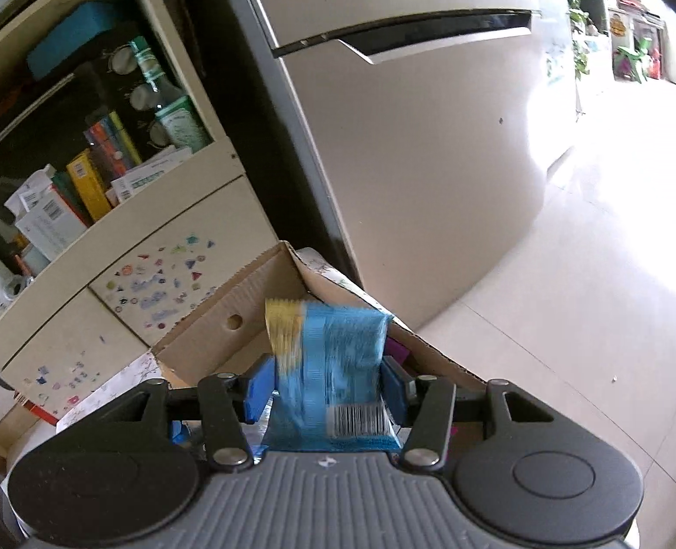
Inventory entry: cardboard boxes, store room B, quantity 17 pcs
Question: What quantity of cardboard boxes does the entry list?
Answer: The entry lists 17 pcs.

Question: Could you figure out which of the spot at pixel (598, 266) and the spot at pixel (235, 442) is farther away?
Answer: spot at pixel (598, 266)

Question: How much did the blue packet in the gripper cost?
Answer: I can't tell the price of the packet from the photo.

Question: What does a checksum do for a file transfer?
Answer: It lets the receiver check whether the data was corrupted or changed along the way.

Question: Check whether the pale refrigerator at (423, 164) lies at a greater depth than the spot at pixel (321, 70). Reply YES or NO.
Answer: YES

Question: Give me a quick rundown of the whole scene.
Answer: A black and grey gripper holds a blue packet with a barcode above a cardboard box. Behind it are a silver-grey fridge and a beige cabinet with cluttered shelves and stickers on its lower fronts. A pale tiled floor runs off to the right towards some greenery and clutter.

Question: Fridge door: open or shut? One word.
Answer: Shut

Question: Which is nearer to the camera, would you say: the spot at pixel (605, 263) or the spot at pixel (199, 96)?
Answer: spot at pixel (199, 96)

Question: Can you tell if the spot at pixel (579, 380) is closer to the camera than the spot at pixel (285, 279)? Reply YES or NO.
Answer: NO

